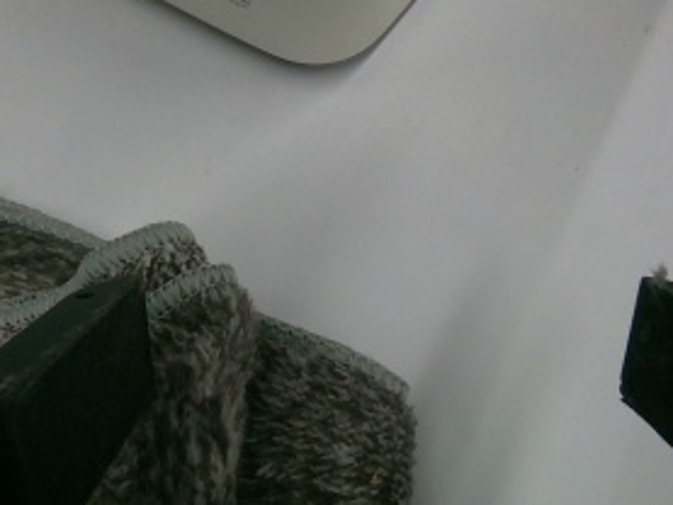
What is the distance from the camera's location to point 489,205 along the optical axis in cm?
18.9

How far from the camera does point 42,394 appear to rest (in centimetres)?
6.2

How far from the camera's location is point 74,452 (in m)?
0.067

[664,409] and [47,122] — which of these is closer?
[664,409]

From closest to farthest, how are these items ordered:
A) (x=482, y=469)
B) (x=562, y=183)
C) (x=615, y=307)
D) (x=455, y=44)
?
(x=482, y=469), (x=615, y=307), (x=562, y=183), (x=455, y=44)

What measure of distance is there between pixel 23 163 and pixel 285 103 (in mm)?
94

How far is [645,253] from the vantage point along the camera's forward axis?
18.6cm

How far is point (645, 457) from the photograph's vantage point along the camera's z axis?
15.5 centimetres

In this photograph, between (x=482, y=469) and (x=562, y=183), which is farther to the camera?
(x=562, y=183)

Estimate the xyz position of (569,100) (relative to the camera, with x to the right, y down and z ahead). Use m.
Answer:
(0.095, -0.062, 0.214)

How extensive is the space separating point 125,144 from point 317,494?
13.5 centimetres

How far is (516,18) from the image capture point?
0.762ft

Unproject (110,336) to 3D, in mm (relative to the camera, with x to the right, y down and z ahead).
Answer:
(-34, 13, 78)

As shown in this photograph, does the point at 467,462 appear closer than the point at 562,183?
Yes

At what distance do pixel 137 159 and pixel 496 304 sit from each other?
5.24 inches

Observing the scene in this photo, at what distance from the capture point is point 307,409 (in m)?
0.126

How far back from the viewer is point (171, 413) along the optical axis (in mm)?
94

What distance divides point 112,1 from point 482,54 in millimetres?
154

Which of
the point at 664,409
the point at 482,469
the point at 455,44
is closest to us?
the point at 664,409

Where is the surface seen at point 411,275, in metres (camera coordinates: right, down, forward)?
(0.025, 0.008, 0.175)

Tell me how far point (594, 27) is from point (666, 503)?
0.193 m

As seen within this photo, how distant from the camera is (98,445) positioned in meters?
0.073

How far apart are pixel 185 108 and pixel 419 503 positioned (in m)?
0.155
